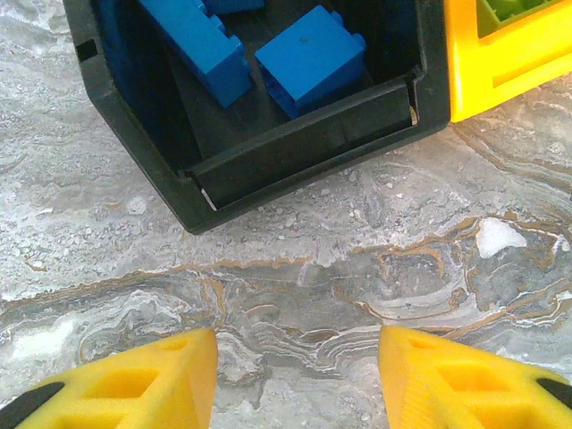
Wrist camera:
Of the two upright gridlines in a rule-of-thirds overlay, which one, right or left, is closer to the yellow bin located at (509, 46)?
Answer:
right
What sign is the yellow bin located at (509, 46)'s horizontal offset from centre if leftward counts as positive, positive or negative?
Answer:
negative
